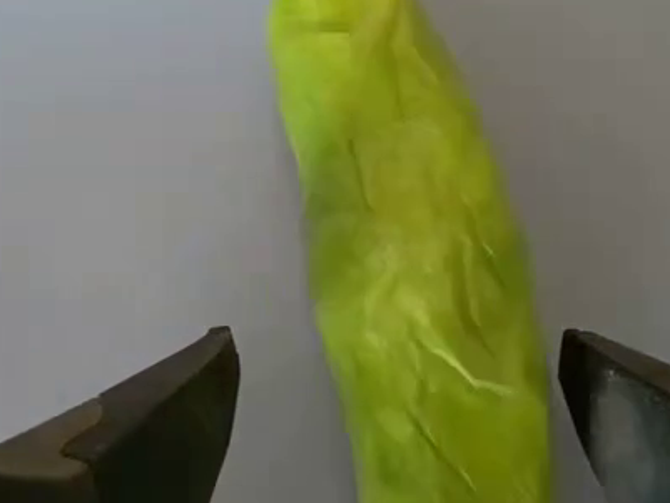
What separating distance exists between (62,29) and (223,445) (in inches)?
5.47

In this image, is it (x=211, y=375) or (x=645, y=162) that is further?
(x=645, y=162)

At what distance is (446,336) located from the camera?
0.316ft

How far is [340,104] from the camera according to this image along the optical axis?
4.37 inches

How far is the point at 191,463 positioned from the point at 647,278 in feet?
0.394

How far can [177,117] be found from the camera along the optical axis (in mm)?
156

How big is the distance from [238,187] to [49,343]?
63 mm

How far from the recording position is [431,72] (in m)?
0.111

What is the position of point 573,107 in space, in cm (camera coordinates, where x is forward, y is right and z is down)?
(15.1, 6.8, -4.1)

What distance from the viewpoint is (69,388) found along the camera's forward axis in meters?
0.138

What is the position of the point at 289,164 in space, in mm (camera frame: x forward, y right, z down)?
(151, -12, -24)

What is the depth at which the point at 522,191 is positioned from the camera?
5.72 inches

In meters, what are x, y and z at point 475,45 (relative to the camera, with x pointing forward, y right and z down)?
(0.157, 0.041, -0.060)

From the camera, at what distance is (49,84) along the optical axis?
6.38 inches

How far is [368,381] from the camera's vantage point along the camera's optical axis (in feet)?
0.339

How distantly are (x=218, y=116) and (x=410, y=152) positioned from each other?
7.2 cm

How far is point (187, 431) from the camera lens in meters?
0.081

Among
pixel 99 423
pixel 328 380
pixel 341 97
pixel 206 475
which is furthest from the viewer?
pixel 328 380

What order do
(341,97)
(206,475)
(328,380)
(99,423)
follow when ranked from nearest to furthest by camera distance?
(99,423)
(206,475)
(341,97)
(328,380)

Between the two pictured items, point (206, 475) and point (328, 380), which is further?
point (328, 380)

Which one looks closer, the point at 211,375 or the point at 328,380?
the point at 211,375
